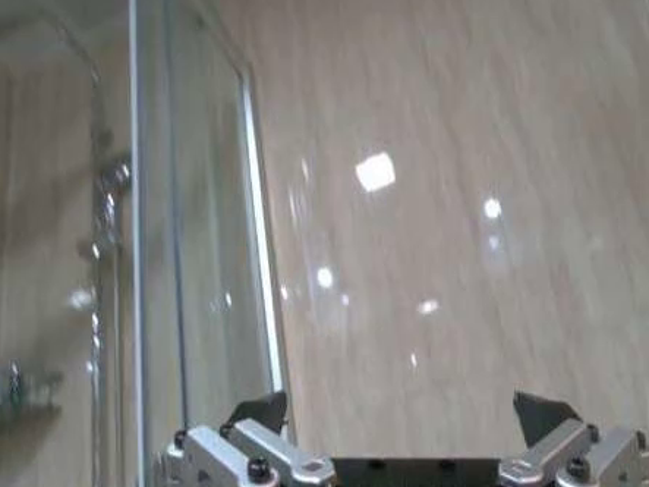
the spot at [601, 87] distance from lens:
1.15 metres
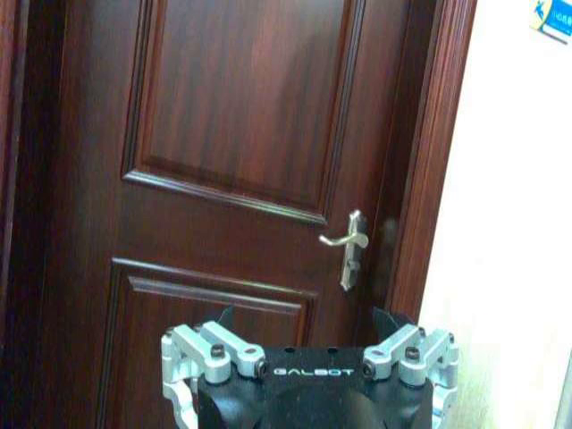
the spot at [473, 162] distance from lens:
0.67 metres
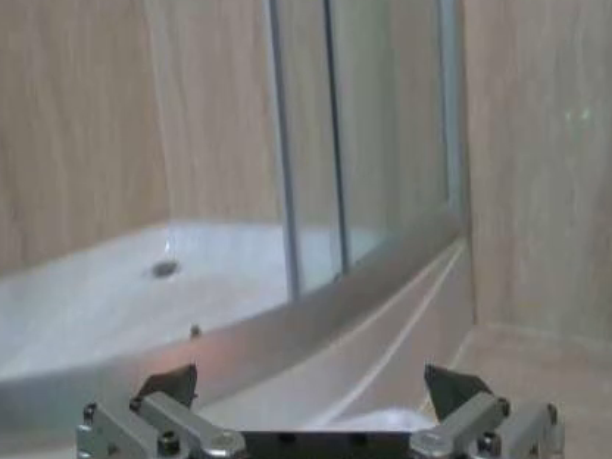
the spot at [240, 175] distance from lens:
1.22 metres
